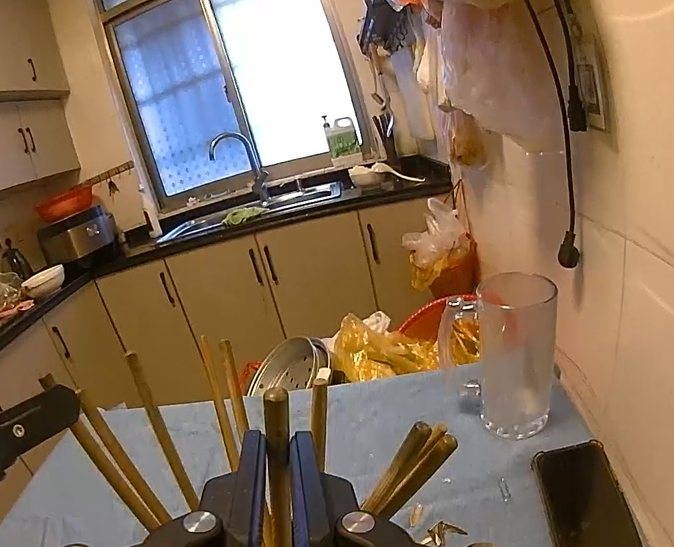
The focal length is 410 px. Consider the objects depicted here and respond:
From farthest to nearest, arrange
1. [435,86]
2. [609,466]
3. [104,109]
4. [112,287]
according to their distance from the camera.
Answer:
[104,109], [112,287], [435,86], [609,466]

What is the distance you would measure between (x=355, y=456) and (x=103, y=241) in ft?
5.02

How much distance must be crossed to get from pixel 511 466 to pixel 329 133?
171.9 centimetres

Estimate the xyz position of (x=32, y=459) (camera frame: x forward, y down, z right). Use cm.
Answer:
(92.6, 56.0, -94.1)

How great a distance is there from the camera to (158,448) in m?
0.45

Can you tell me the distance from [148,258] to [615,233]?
147.4 cm

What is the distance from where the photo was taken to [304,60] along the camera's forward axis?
1.82 m

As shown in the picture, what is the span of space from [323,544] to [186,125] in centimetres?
220.2

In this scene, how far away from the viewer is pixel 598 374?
52.5 centimetres

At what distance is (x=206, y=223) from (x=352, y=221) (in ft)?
2.06

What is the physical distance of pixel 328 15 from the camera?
169.9 centimetres

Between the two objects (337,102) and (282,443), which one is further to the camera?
(337,102)

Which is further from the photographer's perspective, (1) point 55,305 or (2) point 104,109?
(2) point 104,109

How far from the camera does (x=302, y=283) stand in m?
1.48

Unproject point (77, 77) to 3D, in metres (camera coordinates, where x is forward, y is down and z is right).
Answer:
(1.696, -1.112, -1.302)

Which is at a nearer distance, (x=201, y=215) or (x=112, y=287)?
(x=112, y=287)

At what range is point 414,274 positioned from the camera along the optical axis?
4.091 ft

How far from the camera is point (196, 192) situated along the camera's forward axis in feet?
6.66

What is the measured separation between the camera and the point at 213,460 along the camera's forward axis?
0.42 metres

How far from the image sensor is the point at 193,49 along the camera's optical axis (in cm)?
181.8

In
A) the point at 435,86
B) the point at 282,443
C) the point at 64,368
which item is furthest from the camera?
the point at 64,368

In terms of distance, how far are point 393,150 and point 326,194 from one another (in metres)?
0.44

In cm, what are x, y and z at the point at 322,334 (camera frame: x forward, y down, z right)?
(154.9, 23.1, -5.5)
